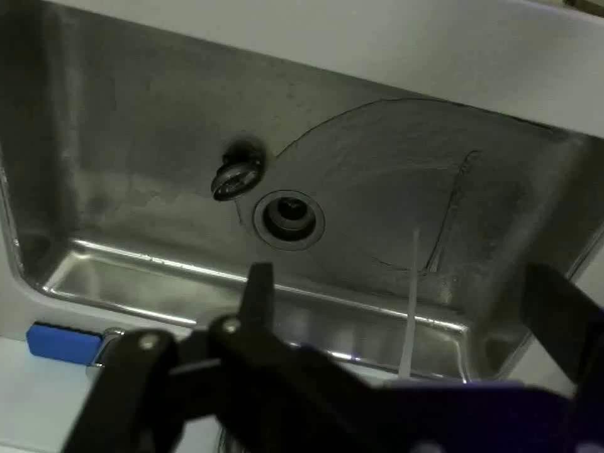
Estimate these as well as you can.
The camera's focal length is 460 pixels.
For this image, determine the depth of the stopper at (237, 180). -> about 66.9 cm
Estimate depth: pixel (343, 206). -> about 71.4 cm
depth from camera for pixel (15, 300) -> about 68.6 cm
